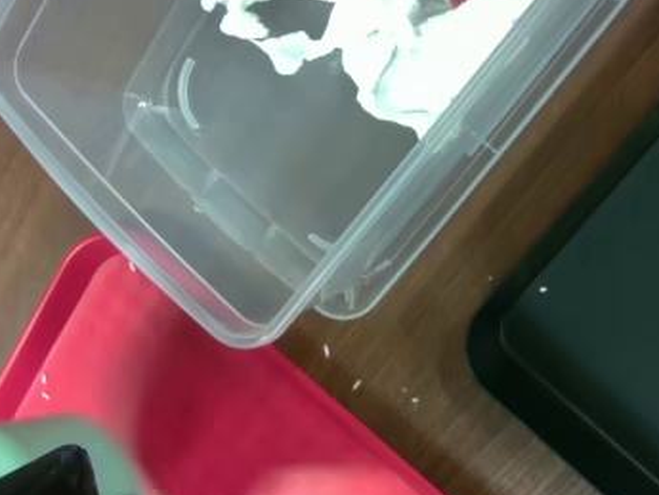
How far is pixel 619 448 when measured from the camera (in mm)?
270

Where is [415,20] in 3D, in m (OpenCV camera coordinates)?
(0.039, -0.103, 0.279)

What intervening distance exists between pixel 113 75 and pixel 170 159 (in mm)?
51

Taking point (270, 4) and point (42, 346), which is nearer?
point (270, 4)

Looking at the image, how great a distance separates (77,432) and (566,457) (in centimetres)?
22.3

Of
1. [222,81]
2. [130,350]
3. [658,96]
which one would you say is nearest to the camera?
[658,96]

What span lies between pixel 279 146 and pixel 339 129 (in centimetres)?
3.5

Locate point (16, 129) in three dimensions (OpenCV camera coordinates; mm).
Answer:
(-129, -49, 270)

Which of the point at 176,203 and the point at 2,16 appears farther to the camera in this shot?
the point at 176,203

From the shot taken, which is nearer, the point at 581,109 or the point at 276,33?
the point at 581,109

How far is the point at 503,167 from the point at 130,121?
0.671ft

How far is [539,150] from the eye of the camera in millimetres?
280

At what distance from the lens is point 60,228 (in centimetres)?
40.1

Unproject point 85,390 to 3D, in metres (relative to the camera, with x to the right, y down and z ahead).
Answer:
(-0.148, 0.088, 0.395)

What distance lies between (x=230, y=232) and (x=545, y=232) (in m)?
0.162

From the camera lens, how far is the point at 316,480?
0.334 metres

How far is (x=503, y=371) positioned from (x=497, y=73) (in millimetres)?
147

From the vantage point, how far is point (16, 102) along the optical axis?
0.273 m

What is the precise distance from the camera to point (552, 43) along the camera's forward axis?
26.8 cm

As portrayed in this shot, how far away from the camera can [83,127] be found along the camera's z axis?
0.956 feet

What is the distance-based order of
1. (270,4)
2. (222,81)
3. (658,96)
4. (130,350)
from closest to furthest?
1. (658,96)
2. (270,4)
3. (222,81)
4. (130,350)

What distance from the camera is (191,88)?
0.349 m

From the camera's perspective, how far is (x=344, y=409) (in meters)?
0.323
